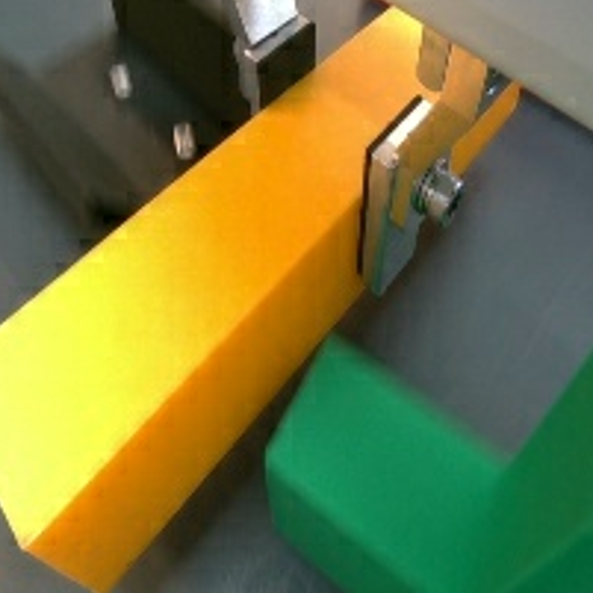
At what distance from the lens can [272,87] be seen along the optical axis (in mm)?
140

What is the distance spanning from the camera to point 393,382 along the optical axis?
0.553 feet

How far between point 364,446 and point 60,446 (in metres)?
0.065

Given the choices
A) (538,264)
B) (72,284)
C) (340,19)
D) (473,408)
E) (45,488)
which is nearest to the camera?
(45,488)

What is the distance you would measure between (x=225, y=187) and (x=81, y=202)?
6.8 centimetres

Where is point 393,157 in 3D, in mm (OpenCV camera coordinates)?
(23, -25, 109)

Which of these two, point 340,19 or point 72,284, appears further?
point 340,19

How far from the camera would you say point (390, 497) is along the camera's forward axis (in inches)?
4.10

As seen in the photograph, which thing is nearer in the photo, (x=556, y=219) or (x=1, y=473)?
(x=1, y=473)

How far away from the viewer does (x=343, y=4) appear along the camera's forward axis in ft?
0.939

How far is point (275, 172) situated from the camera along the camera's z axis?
127 millimetres

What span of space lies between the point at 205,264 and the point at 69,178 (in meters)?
0.084

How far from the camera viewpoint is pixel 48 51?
266 millimetres

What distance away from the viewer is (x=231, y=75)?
0.202 m

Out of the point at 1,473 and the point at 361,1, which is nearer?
the point at 1,473

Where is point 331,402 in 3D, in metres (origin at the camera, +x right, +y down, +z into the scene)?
(0.009, 0.020, 0.115)

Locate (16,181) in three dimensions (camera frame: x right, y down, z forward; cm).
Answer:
(-13.1, -4.1, 21.8)

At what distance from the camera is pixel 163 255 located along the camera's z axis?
0.368 feet

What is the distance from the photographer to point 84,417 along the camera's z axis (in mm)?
92

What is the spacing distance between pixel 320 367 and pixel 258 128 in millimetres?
55

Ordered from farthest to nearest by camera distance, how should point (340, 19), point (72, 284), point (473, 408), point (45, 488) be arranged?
point (340, 19) → point (473, 408) → point (72, 284) → point (45, 488)

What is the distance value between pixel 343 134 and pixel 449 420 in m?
0.084
